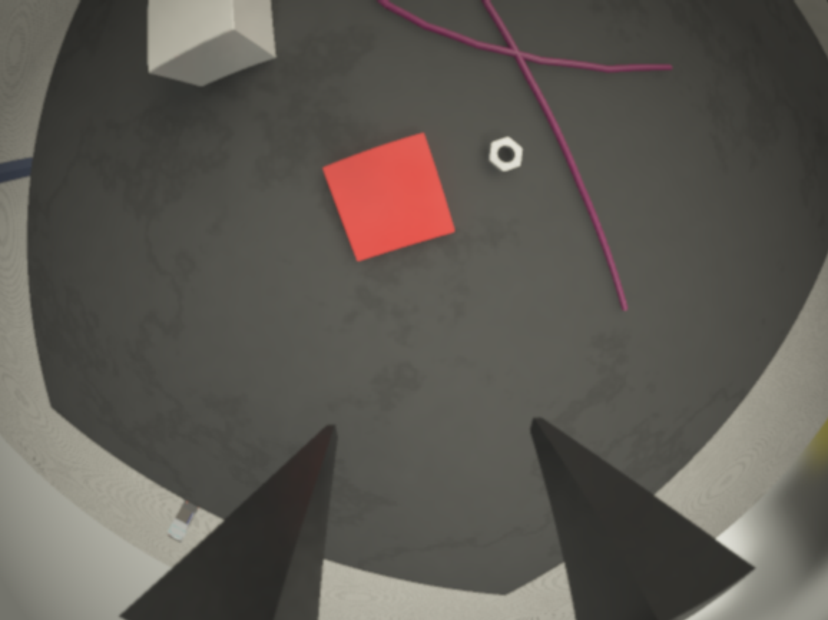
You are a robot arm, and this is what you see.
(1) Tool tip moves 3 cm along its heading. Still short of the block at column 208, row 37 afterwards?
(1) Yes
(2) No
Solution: 1
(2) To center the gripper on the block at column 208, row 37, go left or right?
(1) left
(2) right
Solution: 1
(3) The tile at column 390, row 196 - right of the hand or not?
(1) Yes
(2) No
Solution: 2
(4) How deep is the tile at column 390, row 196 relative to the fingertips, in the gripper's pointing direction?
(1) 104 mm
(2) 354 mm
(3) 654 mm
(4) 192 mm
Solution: 1
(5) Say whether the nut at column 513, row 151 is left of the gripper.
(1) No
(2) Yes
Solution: 1
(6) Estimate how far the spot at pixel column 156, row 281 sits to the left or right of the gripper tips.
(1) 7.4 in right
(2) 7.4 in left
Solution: 2
